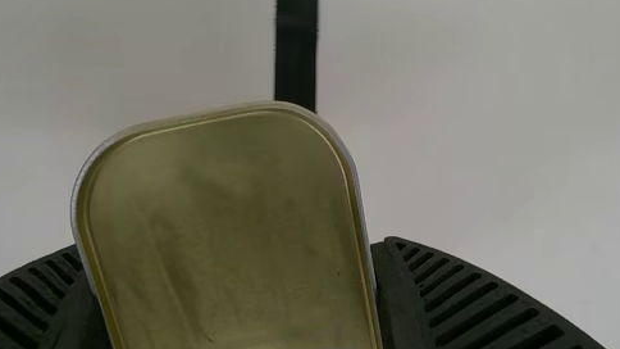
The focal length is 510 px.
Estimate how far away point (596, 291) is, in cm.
23.8
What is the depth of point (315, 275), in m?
0.098
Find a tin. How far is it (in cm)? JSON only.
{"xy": [224, 243], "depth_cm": 9.6}
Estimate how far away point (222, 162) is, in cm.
9.5
